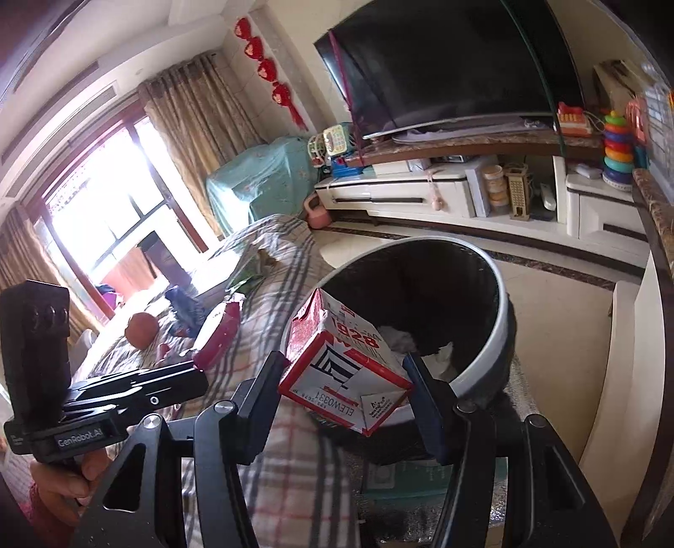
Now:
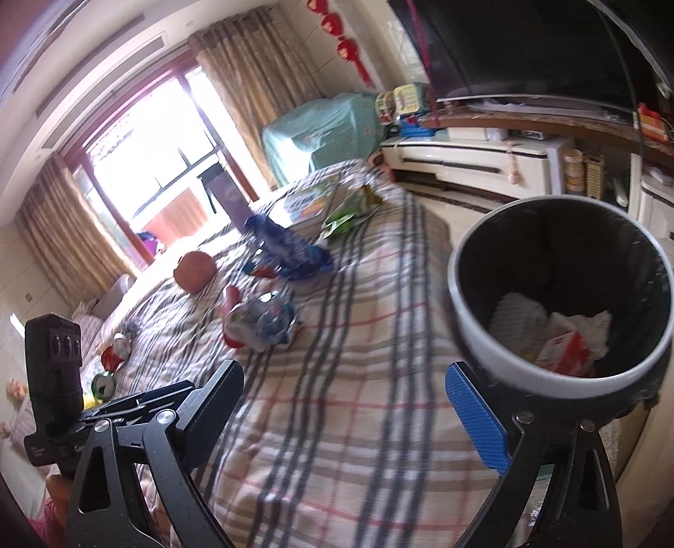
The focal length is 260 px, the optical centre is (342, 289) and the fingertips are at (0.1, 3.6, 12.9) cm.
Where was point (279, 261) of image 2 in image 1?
[187, 326]
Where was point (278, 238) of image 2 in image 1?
[185, 308]
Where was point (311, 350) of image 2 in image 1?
[209, 391]
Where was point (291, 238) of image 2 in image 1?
[194, 307]
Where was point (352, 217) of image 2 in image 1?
[249, 280]
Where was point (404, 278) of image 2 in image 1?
[265, 333]
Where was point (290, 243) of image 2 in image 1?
[193, 311]
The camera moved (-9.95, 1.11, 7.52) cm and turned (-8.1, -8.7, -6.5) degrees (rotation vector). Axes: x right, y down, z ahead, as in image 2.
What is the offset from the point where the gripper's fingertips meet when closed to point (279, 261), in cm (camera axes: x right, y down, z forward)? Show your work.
Match in image 1: (187, 326)
Lens distortion: too large to triangulate
Depth ≈ 26.4 cm
Right of the camera = (x - centre x) * depth / focal length = (279 - 342) * 26.4 / 260 = -6.4 cm
Down from the camera = (y - centre y) * depth / focal length = (261 - 289) * 26.4 / 260 = -2.8 cm
From the fingertips = (right, down, depth) - fingertips = (-6.4, -2.8, 26.4) - (0.1, 3.6, 12.9) = (-6.5, -6.4, 13.5) cm
Between the fingers? no
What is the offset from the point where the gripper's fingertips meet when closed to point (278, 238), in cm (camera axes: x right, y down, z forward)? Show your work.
Match in image 1: (185, 308)
Lens distortion: too large to triangulate
Depth ≈ 27.0 cm
Right of the camera ≈ -6.9 cm
Down from the camera ≈ -5.5 cm
From the fingertips = (right, down, depth) - fingertips = (-6.9, -5.5, 27.0) - (0.1, 3.6, 12.9) = (-7.0, -9.1, 14.1) cm
Between the fingers? no
